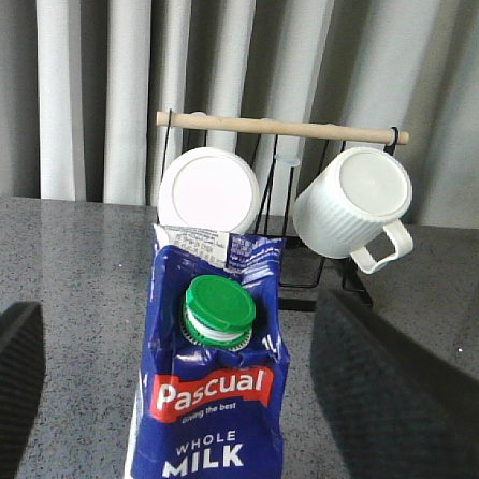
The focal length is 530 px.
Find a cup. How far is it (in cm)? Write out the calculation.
Location: (357, 200)
Edge pixels: (322, 255), (405, 171)
Apparent span = sqrt((405 - 322)^2 + (255 - 171)^2) = 118 px
True span ≈ 11.0 cm
Distance from the camera = focal length * true span / apparent span = 530 * 11.0 / 118 = 49.4 cm
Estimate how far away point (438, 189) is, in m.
0.72
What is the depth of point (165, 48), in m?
0.61
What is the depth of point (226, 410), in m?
0.22
